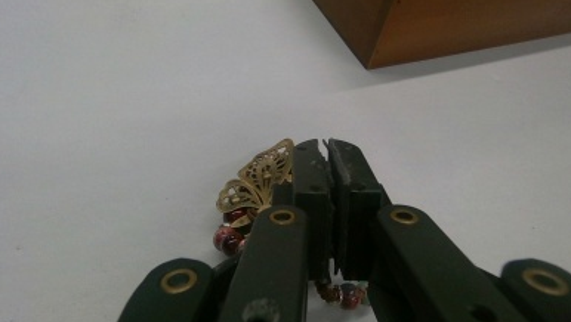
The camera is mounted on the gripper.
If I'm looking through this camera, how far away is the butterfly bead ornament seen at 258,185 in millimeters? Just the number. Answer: 100
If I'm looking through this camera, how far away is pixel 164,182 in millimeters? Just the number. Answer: 128
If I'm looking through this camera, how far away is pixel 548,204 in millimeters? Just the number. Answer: 140
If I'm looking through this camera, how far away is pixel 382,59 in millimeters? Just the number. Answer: 179
